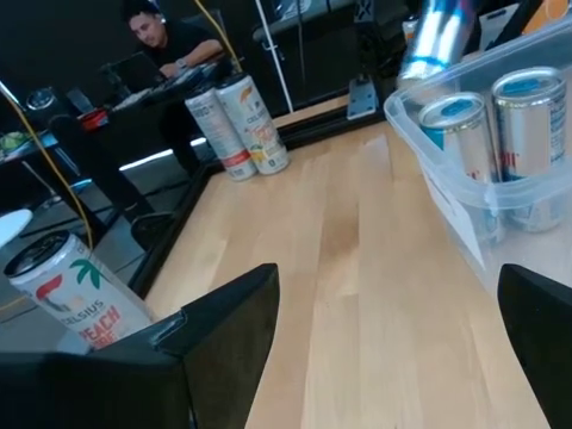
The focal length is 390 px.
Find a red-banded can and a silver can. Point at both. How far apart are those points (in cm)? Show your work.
Red-banded can: pixel (204, 106), depth ≈ 57.0 cm
Silver can: pixel (529, 89), depth ≈ 28.0 cm
Gap across the image ≈ 35.1 cm
Depth gap = 57.0 - 28.0 = 29.0 cm
Distance = √(gap across the image² + depth gap²) = √(35.1² + 29.0²) = 45.5 cm
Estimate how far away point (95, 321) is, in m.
0.34
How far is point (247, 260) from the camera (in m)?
0.48
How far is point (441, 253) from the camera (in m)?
0.38
